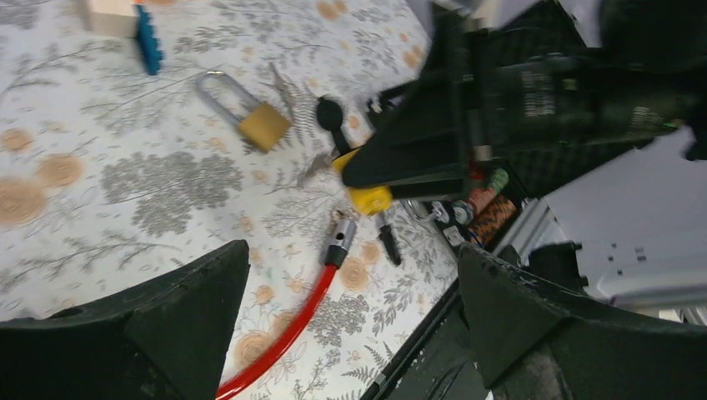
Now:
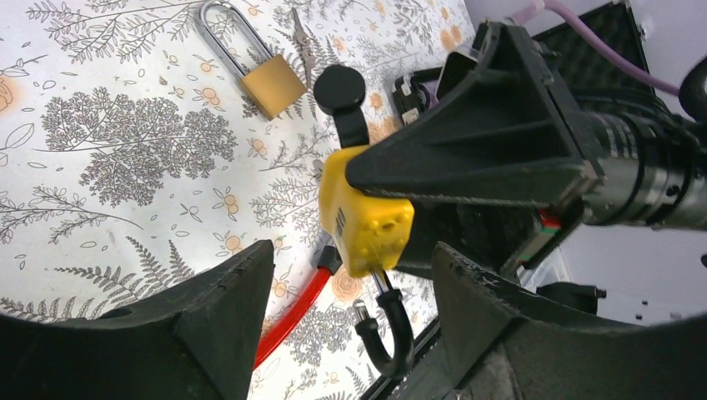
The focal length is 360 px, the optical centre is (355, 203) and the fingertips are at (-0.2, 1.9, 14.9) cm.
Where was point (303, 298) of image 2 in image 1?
[317, 292]
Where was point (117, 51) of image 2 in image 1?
[144, 123]
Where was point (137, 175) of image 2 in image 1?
[172, 212]
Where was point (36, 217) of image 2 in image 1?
[107, 252]
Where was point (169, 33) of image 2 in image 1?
[178, 103]
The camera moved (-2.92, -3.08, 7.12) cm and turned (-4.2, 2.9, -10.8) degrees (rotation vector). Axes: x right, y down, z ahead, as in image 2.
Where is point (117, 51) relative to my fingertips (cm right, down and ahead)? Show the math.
Match in image 1: (144, 123)
Lens distortion: small
Corrected for the turn = (144, 123) rotated by (4.2, -2.9, 10.8) degrees = (136, 50)
Shift in x = 136 - 117 = 19 px
Pixels from centre = 136 - 355 = -219 px
Depth = (focal length × move right - pixels from centre × move ahead) / shift = (360 × (-2.92) - (-219) × 7.12) / 19 = (-1051.2 - (-1559.28)) / 19 = 508.08 / 19 = 26.7 cm
Right of the camera ≈ -17.8 cm
Down from the camera ≈ -11.5 cm
From the fingertips = (right, down, depth) - fingertips = (-17.8, -11.5, 26.7) - (-0.2, 1.9, 14.9) = (-17.6, -13.4, 11.8) cm
Would the fingertips close on that exact spot? no
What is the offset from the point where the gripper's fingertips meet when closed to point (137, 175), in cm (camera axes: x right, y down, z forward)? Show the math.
Match in image 1: (172, 212)
Lens distortion: small
Corrected for the turn = (172, 212) rotated by (4.2, -2.9, 10.8) degrees = (152, 148)
Shift in y = 148 - 175 = -27 px
Pixels from centre = 148 - 203 = -55 px
Depth = (focal length × move down - pixels from centre × move ahead) / shift = (360 × (-3.08) - (-55) × 7.12) / (-27) = (-1108.8 - (-391.6)) / (-27) = -717.2 / (-27) = 26.6 cm
Right of the camera ≈ -16.3 cm
Down from the camera ≈ -2.1 cm
From the fingertips = (right, down, depth) - fingertips = (-16.3, -2.1, 26.6) - (-0.2, 1.9, 14.9) = (-16.1, -4.0, 11.7) cm
Would the fingertips close on that exact spot? no
